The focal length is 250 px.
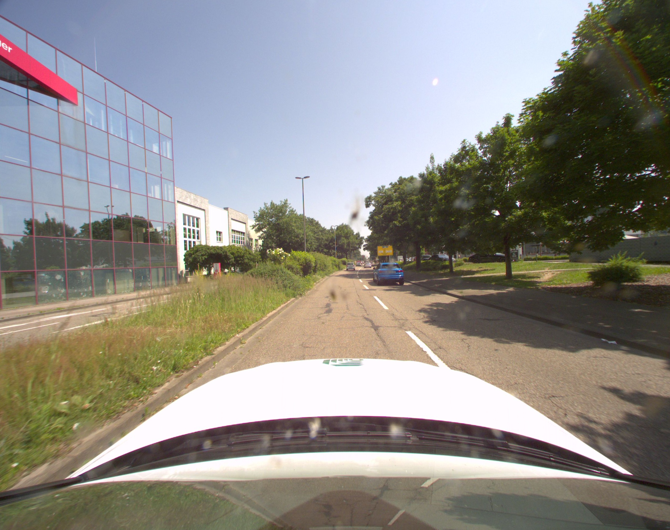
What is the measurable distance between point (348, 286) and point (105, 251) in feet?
67.5

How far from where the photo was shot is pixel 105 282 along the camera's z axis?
68.8 feet

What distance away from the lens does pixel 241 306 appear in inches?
264

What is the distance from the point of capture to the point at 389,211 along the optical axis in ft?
84.0

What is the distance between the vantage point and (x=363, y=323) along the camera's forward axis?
628 cm

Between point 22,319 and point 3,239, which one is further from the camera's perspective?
point 3,239

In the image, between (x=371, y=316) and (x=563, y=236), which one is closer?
(x=371, y=316)

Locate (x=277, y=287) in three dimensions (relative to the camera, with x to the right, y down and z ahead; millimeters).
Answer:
(-2379, 920, 9608)

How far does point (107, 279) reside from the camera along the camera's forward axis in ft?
68.3

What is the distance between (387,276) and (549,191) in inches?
369

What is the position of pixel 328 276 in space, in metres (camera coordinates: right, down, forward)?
(-1.23, 1.42, 27.24)

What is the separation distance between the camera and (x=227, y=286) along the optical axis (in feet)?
25.6

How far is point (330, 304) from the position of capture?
932 cm

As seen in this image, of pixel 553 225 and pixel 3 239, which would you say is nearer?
pixel 553 225

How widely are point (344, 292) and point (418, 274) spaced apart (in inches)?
523

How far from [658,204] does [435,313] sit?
7.38 metres

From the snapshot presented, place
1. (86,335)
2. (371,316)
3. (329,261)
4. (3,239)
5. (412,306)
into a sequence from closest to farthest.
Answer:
(86,335) < (371,316) < (412,306) < (3,239) < (329,261)

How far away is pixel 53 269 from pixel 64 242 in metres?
1.98

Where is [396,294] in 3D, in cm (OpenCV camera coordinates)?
(270, 145, 1184)

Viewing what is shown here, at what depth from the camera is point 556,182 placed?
8.11 meters

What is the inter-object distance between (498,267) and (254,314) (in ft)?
70.5

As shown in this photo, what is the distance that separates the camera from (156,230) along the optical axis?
26346 millimetres

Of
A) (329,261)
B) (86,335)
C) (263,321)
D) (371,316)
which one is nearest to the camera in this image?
(86,335)
